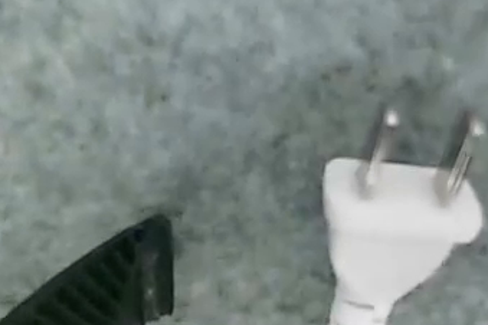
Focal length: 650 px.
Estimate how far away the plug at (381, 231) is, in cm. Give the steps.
Actual span ≈ 2.5 cm
Edges: (328, 230), (477, 233)
Span in the image = sqrt((477 - 328)^2 + (233 - 230)^2) = 149 px
Distance = focal length * actual span / span in the image = 650 * 2.5 / 149 = 10.9 cm
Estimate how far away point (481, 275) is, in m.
0.127
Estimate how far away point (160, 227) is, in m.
0.121
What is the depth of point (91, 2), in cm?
10.6
